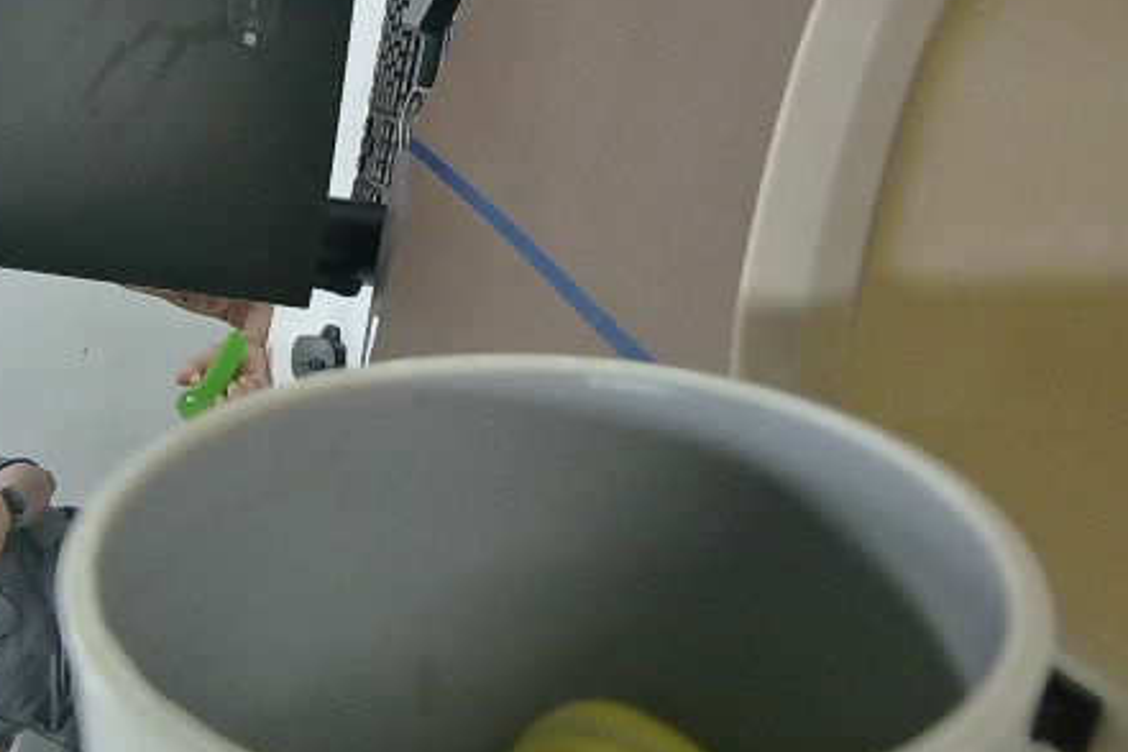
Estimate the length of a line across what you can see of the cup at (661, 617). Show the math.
Physical span ~ 8.8 cm
Opposite edges: (62, 617), (1049, 617)
Span in the image = 1049 - 62 = 987 px
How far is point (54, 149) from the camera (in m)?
0.759
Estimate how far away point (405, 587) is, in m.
0.149
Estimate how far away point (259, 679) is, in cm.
13.9
